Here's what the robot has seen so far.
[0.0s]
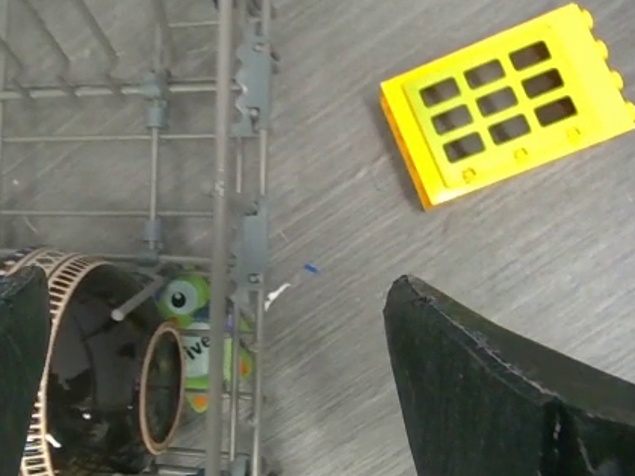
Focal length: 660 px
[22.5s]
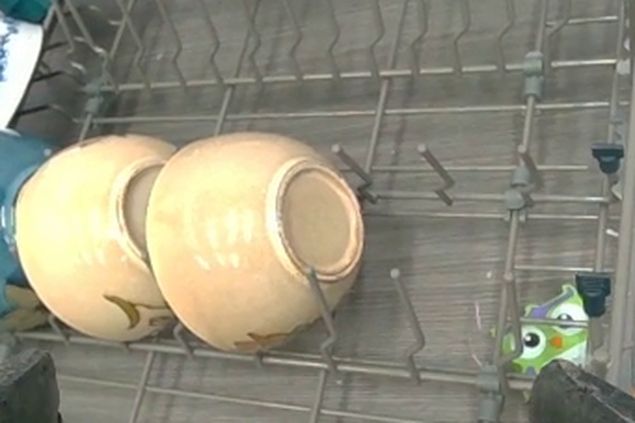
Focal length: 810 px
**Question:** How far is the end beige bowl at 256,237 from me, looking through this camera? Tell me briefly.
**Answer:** 36.5 centimeters or so.

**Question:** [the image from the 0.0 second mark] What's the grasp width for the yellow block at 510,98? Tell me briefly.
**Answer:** I'd put it at 6.3 centimeters.

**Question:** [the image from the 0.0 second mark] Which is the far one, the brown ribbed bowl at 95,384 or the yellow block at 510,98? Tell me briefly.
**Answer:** The yellow block is more distant.

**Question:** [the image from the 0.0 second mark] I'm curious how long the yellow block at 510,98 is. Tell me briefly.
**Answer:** It's 9.9 centimeters long.

